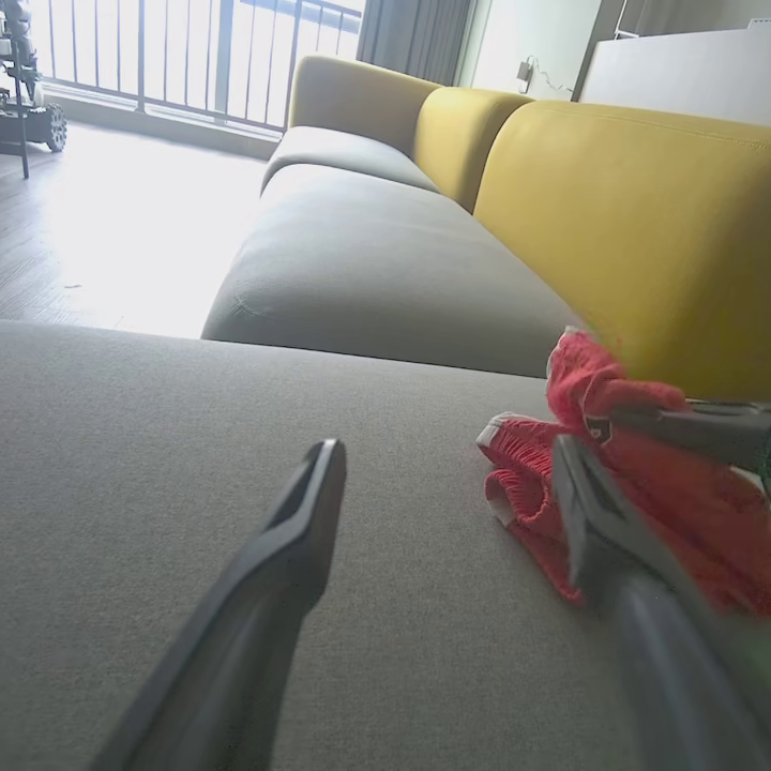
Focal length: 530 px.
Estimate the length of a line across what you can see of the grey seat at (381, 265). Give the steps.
Physical size ≈ 51.4 cm
Opposite edges: (239, 249), (545, 284)
Size in pixels = √((545 - 239)² + (284 - 249)²) = 308 px
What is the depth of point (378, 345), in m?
0.65
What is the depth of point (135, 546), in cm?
24.0
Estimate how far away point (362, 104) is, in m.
2.57
